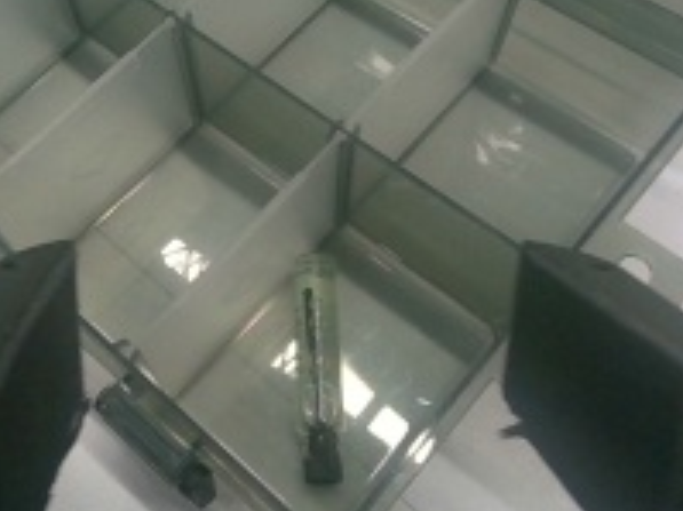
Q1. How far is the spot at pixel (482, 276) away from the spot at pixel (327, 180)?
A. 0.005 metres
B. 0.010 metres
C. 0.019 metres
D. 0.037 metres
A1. D

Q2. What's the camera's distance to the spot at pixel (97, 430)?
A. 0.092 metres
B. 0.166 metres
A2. B

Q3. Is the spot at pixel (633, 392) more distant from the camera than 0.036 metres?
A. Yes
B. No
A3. A

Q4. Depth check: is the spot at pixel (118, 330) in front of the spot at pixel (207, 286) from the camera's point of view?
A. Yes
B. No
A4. B

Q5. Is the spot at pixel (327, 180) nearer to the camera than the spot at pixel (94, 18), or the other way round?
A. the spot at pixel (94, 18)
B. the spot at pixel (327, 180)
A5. B

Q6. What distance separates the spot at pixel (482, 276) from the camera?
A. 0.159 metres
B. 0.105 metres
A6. A

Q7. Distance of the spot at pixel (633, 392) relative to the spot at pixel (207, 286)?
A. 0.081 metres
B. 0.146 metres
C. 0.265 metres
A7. A

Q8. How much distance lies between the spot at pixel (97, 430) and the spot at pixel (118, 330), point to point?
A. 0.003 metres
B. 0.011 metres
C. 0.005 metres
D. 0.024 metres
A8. D

